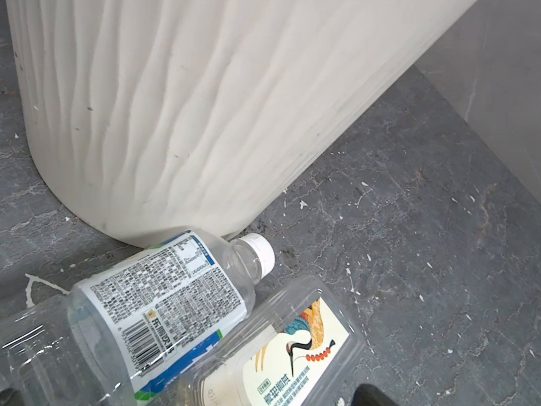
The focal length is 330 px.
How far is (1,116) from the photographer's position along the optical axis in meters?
0.224

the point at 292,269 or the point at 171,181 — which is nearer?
the point at 171,181

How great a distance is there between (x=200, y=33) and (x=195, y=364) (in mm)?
144

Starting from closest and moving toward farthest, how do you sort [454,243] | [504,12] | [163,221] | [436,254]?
[163,221], [436,254], [454,243], [504,12]

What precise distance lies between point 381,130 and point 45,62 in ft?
1.556

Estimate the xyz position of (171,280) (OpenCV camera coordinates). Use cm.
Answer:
(-5.1, 3.7, 16.2)

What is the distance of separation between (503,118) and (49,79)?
79.4cm

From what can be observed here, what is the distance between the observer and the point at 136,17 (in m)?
0.112

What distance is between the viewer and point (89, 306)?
0.437 ft

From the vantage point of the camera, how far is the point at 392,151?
51.8cm

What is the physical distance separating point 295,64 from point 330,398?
0.218 metres

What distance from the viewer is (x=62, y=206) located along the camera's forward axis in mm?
214

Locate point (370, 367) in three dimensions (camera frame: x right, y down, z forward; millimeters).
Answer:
(74, 122, 285)

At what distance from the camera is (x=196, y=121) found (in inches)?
5.63

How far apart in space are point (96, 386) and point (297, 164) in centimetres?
14.7

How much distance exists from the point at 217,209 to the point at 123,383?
10.5 centimetres

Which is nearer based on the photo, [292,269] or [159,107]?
[159,107]

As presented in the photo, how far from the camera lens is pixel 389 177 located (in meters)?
0.471

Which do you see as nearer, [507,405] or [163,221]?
[163,221]

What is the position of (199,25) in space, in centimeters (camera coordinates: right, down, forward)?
(-2.5, -5.6, 11.3)

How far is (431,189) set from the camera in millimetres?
507

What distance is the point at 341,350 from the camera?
0.202 m

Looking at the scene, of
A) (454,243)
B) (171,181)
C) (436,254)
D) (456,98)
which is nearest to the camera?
(171,181)
